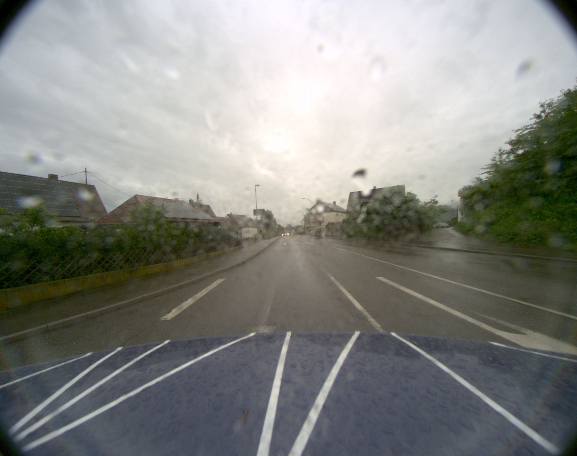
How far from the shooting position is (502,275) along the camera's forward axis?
6.46 metres

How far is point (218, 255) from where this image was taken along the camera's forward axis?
38.9 ft

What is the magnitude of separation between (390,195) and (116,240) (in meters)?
21.7

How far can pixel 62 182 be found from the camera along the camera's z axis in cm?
2319

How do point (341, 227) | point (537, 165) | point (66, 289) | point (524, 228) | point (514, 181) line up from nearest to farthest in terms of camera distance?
1. point (66, 289)
2. point (524, 228)
3. point (537, 165)
4. point (514, 181)
5. point (341, 227)

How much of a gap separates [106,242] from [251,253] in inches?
327

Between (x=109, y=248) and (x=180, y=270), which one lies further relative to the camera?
(x=180, y=270)

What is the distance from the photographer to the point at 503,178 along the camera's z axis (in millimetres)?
15026

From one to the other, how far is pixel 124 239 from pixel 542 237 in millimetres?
18624

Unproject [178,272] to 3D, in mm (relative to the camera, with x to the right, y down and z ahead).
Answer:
(-4541, 1703, 8255)

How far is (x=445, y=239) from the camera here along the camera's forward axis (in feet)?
57.5

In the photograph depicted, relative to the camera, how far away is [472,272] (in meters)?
6.99

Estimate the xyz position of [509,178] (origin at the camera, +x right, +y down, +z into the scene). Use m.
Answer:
(15.78, -3.67, 14.53)

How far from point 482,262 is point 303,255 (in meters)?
8.46

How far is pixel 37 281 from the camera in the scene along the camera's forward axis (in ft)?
15.8

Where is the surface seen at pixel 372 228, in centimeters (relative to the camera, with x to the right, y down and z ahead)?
(956, -19, 2341)

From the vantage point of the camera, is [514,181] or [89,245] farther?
[514,181]

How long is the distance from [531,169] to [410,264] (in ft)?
37.6

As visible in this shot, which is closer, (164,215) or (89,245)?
(89,245)

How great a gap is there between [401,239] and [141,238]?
2104 cm

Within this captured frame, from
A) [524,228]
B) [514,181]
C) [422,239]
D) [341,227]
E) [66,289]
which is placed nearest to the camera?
[66,289]

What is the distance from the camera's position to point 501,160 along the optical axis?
16.9 meters

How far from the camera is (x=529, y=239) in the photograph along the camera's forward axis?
10875 millimetres
